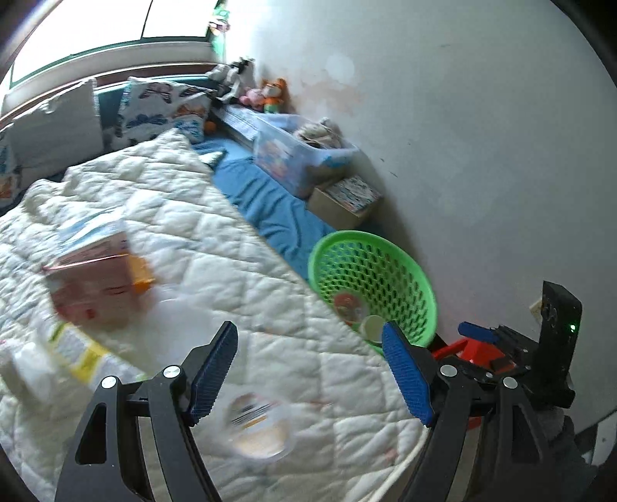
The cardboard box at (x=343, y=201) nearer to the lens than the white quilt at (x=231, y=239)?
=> no
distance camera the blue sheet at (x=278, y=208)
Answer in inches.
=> I'd estimate 35.8 in.
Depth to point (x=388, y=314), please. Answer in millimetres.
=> Approximately 542 mm.
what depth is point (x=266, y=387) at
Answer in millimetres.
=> 209 mm, roughly.
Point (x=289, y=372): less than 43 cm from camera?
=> yes
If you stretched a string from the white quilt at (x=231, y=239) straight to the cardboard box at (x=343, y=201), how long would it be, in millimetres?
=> Best guess: 722 mm.
